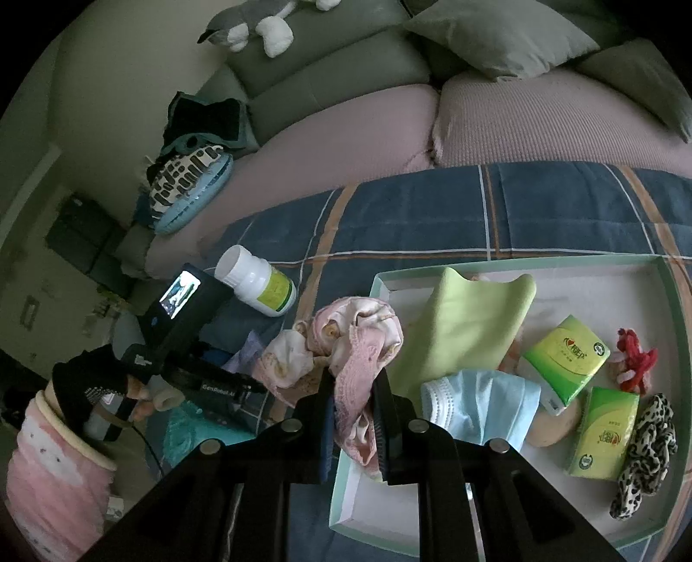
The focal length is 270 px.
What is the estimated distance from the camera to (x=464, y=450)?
68 mm

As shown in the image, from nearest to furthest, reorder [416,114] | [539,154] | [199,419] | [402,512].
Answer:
[402,512] < [199,419] < [539,154] < [416,114]

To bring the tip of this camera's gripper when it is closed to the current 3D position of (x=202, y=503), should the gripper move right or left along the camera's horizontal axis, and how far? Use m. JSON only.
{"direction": "left", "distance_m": 0.037}

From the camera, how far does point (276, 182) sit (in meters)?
0.592

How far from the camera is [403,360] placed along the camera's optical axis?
20.1 centimetres

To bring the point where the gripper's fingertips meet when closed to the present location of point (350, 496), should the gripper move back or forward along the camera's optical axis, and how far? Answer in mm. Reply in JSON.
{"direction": "forward", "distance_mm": 55}

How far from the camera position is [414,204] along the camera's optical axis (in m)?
0.312

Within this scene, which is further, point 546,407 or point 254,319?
point 254,319

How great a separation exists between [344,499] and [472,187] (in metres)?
0.360

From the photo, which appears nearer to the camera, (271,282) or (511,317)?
(511,317)

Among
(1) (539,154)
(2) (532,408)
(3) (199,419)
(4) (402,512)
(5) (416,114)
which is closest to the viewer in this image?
(2) (532,408)

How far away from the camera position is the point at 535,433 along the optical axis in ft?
0.441

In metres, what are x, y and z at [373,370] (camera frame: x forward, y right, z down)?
(0.111, 0.009, 0.028)

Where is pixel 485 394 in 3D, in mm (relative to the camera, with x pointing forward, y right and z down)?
(140, 82, 54)

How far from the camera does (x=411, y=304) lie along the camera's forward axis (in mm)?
250

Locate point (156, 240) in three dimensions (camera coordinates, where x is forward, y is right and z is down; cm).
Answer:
(109.6, -102.5, -33.8)

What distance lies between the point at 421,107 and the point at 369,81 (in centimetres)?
29.3

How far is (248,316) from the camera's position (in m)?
0.368

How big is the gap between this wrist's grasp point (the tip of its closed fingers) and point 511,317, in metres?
0.125

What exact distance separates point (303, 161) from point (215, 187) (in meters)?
0.509

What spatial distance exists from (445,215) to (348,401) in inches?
9.91

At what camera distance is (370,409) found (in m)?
0.110

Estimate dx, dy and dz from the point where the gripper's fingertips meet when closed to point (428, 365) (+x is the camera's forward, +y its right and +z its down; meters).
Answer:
(0.043, 0.051, 0.005)

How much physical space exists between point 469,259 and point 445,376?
0.130 m

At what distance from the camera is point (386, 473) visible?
0.216 feet

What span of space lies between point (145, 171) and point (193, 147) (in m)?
1.190

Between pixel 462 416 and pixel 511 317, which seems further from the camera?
pixel 511 317
